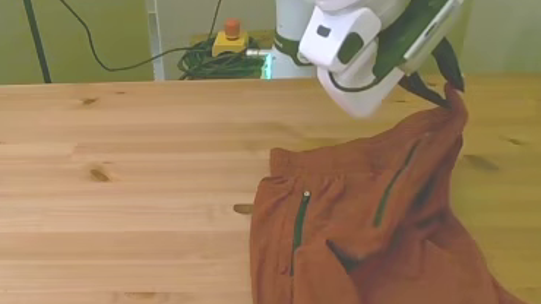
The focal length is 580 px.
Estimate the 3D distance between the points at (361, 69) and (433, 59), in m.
0.119
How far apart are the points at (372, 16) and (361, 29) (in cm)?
1.5
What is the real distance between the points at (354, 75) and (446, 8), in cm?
12.9
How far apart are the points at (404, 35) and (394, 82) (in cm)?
5.0
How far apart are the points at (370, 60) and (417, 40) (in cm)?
6.8
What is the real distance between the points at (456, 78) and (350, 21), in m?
0.185
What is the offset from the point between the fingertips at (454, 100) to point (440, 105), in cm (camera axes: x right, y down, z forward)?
-2.4, 0.8, -2.1
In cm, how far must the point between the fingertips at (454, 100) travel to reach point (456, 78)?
3.7
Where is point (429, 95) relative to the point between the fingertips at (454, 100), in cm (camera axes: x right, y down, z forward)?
-4.2, -0.4, -3.4
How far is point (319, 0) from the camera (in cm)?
56.0
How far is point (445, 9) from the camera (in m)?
0.611
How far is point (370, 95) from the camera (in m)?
0.613
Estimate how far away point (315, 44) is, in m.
0.605
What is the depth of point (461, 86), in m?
0.671
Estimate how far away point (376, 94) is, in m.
0.615
